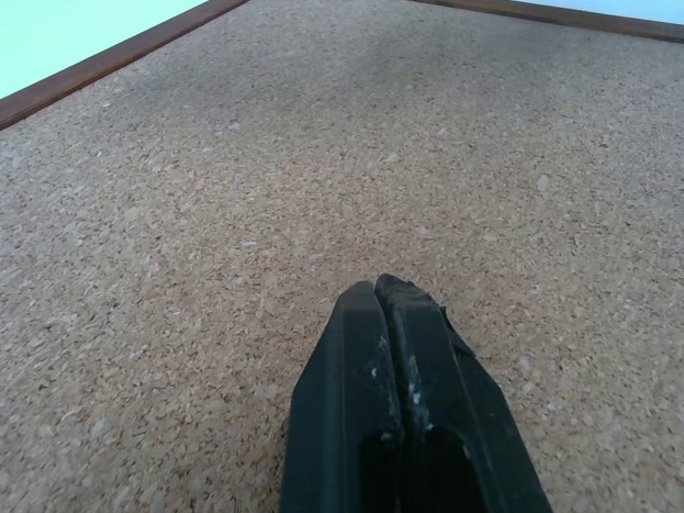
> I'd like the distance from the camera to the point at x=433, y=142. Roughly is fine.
I'd say 16 cm.
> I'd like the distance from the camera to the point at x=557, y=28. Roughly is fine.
I'd say 22 cm.
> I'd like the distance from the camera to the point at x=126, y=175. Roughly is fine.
I'd say 14 cm.
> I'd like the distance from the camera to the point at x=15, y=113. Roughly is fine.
I'd say 17 cm.
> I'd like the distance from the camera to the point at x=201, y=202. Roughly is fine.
I'd say 13 cm.
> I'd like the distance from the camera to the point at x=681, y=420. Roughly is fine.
I'd say 9 cm.
